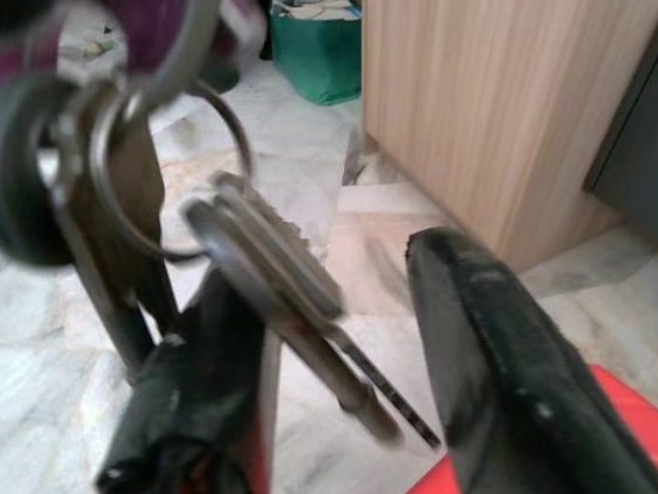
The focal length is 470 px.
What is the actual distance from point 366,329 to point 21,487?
0.688 metres

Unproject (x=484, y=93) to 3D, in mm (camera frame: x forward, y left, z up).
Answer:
(852, -282, 279)

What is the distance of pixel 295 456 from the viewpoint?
833 mm

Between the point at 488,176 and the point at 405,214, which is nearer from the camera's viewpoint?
the point at 488,176

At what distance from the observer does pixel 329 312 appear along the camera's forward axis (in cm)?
7.6

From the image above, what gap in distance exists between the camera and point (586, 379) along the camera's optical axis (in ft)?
0.204

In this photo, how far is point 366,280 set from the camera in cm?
108.5

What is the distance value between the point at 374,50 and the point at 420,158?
0.284 meters

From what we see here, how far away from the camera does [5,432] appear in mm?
900

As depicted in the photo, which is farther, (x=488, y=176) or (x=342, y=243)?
(x=342, y=243)

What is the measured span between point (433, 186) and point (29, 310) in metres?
0.988

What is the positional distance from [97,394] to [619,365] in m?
1.035

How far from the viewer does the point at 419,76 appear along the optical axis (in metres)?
1.010

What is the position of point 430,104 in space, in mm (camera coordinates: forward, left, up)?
(1009, -218, 307)

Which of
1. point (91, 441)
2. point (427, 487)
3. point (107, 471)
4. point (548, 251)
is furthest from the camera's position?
point (548, 251)

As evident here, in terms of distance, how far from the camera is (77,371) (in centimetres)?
97.8

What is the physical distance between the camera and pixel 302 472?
32.01 inches
